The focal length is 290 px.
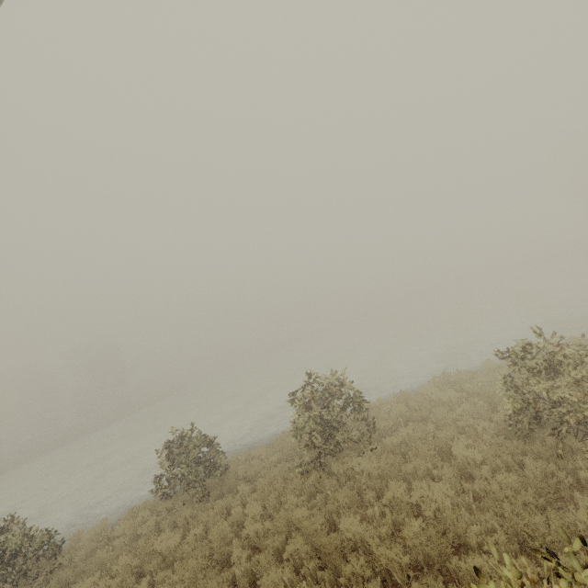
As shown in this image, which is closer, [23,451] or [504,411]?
[504,411]

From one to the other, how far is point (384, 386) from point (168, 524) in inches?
447

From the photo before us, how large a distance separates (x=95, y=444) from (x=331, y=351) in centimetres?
2816

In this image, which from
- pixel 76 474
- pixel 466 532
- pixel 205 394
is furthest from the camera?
pixel 205 394

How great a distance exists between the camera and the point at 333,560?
5.70 metres

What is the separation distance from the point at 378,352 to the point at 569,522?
868 inches

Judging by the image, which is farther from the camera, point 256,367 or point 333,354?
point 256,367

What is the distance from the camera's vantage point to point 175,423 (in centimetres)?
2761

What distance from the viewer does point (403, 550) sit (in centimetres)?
525

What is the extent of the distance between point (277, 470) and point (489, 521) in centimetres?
610

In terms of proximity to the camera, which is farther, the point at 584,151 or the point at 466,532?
the point at 584,151

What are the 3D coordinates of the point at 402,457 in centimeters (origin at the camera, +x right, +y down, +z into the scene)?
(316, 473, 852)

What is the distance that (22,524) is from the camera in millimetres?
8469

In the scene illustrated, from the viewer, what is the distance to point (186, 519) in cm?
967

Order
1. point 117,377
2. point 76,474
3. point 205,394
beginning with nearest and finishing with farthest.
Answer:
point 76,474
point 205,394
point 117,377

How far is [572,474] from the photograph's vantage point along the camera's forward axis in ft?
19.6

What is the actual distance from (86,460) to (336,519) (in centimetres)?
2756
